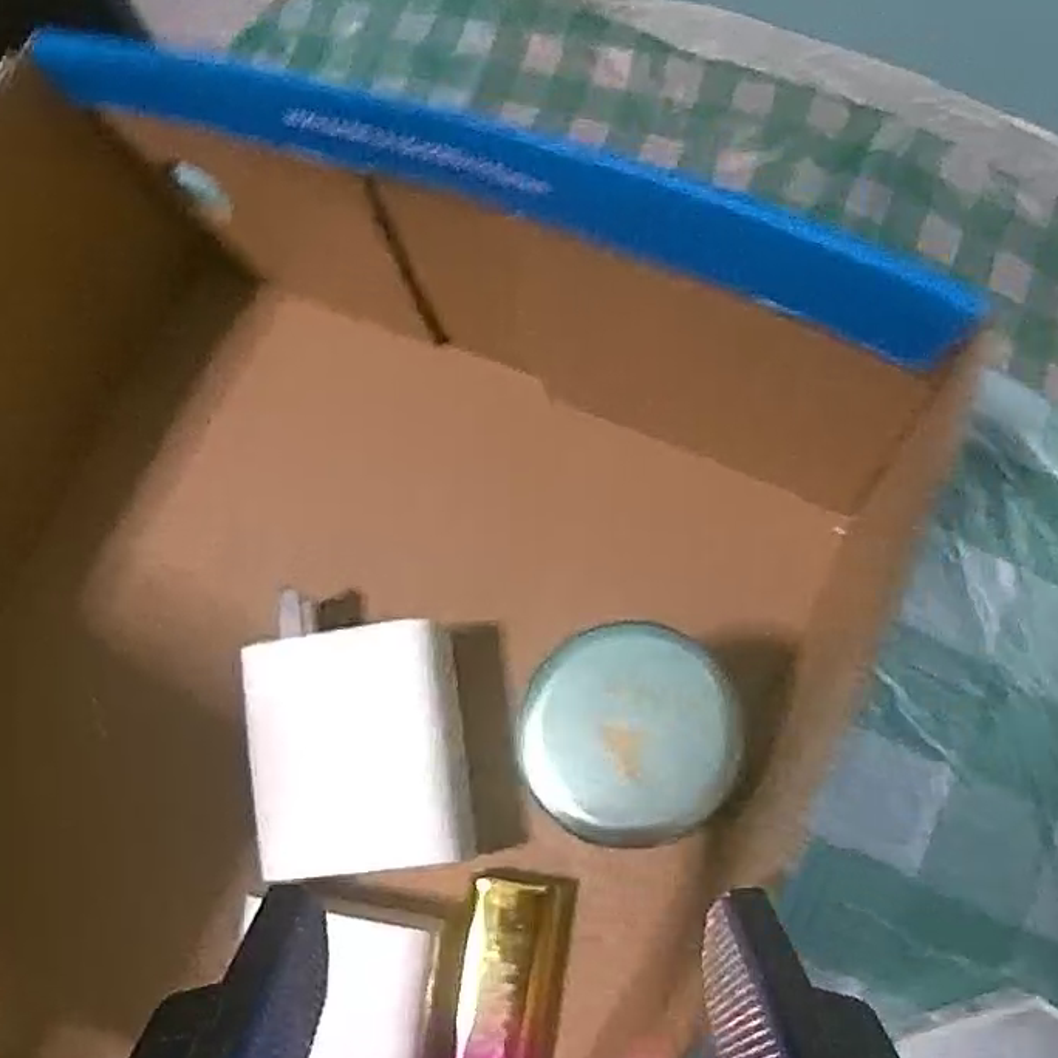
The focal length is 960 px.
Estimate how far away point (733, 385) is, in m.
0.20
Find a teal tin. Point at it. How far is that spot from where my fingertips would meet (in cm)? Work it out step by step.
Where the fingertips would meet: pixel (522, 936), depth ≈ 12.9 cm
Teal tin: pixel (633, 729), depth ≈ 18.0 cm
Forward = object depth - fingertip depth = 18.0 - 12.9 = 5.1 cm
Right of the fingertips ≈ 2.1 cm
Down from the fingertips ≈ -2.6 cm
Total distance = √(forward² + right² + down²) = √(5.1² + 2.1² + (-2.6)²) = 6.1 cm
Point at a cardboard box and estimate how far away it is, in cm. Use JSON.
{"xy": [59, 633], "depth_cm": 26.8}
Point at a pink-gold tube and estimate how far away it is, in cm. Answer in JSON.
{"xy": [498, 1023], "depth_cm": 22.4}
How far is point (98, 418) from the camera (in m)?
0.28
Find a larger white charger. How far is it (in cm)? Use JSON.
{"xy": [356, 750], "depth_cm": 22.1}
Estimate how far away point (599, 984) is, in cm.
23.4
